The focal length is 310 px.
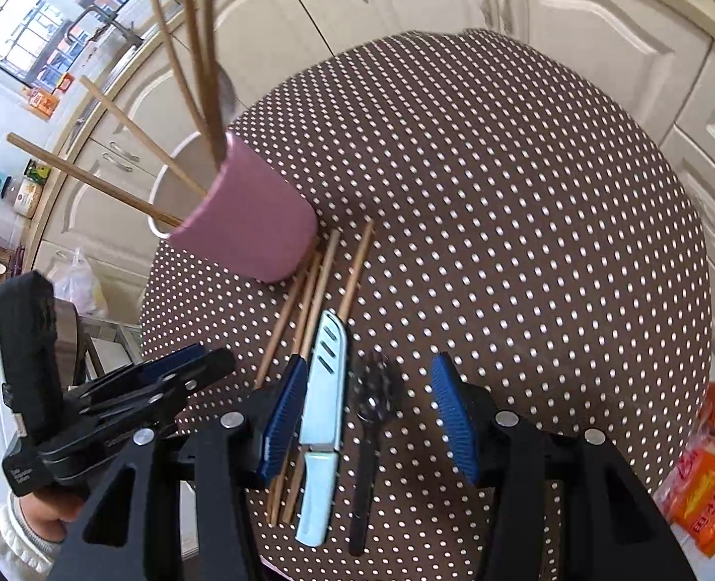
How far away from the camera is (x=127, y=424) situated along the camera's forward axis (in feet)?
0.364

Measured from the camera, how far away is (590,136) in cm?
18.6

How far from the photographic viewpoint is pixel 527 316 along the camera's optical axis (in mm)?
182

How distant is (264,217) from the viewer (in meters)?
0.190

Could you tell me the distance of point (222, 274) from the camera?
28.8 cm

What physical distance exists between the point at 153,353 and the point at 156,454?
0.308 meters

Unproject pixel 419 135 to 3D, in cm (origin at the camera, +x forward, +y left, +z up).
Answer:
(24.0, -5.2, 13.4)

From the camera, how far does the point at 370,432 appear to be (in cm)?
18.8

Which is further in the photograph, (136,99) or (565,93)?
(136,99)

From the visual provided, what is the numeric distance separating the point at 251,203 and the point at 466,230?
14.8 centimetres

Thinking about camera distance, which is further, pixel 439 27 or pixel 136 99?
pixel 136 99

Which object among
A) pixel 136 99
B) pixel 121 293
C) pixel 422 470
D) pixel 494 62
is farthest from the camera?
pixel 121 293

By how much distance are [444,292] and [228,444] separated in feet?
0.553

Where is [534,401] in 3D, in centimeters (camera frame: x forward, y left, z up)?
(16.6, -11.3, -7.2)

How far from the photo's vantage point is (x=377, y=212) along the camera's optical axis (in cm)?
23.7

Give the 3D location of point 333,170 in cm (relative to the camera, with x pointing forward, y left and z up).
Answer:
(26.6, 2.3, 10.9)

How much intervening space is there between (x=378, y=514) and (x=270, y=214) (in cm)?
22.2

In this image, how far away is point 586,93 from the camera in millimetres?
192

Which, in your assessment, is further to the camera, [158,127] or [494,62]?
[158,127]

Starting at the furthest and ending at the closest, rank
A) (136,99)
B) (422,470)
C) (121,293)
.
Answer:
(121,293)
(136,99)
(422,470)

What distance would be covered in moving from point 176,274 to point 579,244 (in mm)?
398

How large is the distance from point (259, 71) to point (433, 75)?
106.6cm

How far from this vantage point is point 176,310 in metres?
0.305
